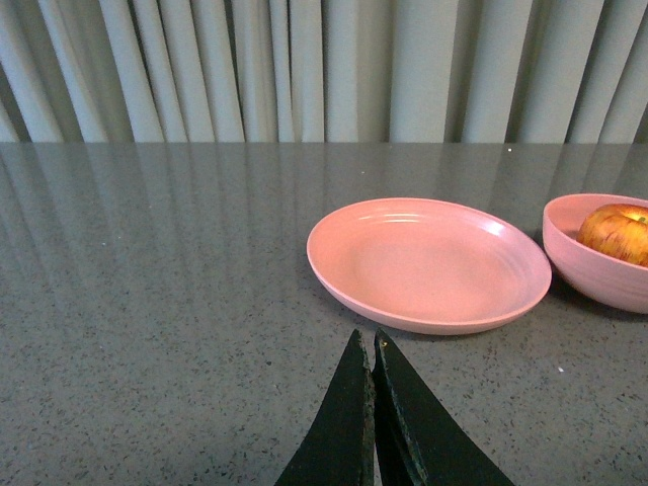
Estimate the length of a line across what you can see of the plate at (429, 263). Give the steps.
Physical size ~ 18.2 cm
Edges: (306, 244), (547, 288)
Size in the image = sqrt((547 - 306)**2 + (288 - 244)**2) = 245 px
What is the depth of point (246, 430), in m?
0.215
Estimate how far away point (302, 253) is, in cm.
37.5
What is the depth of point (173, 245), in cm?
39.0
